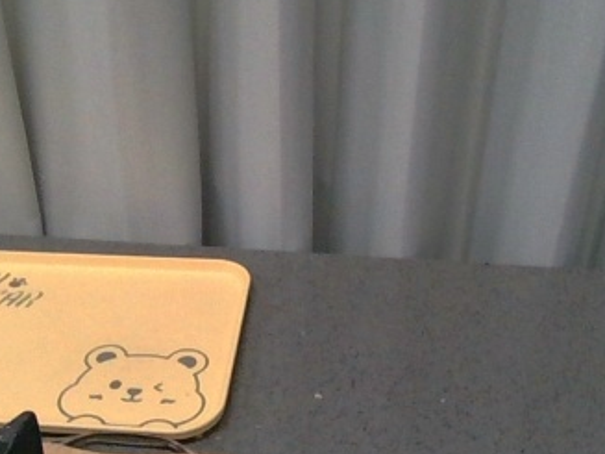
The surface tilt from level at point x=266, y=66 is 89 degrees.
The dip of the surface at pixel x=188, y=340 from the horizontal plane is 1 degree.
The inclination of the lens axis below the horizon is 27 degrees.
